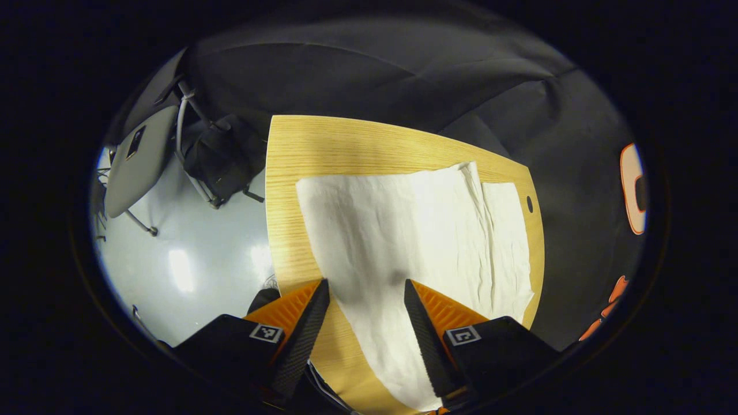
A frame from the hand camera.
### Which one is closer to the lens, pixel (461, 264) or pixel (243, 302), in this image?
Pixel (461, 264) is closest.

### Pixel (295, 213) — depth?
Maybe 14.8 cm.

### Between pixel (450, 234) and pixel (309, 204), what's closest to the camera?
Pixel (309, 204) is nearer.

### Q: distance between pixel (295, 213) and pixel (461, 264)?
Just about 20.7 cm.

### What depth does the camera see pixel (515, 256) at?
28.6 cm, roughly.

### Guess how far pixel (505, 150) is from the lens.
48.5 cm, roughly.

